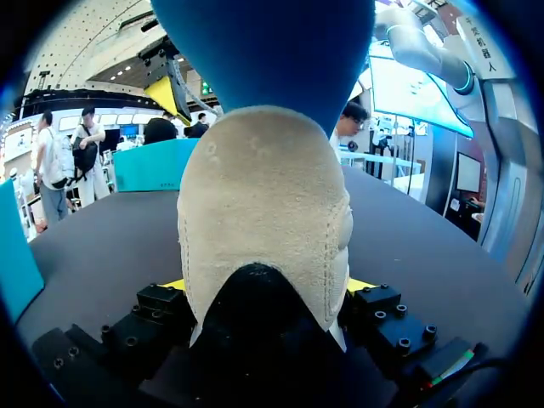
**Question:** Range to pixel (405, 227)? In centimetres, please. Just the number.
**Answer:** 23.5

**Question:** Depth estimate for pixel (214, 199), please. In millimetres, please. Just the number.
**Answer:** 55

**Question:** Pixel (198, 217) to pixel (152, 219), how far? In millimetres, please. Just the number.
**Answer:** 279

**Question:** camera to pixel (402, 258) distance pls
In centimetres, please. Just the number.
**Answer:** 16.2

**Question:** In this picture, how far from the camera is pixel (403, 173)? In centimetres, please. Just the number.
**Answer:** 216.3

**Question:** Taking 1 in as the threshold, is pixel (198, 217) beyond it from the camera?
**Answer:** Yes.

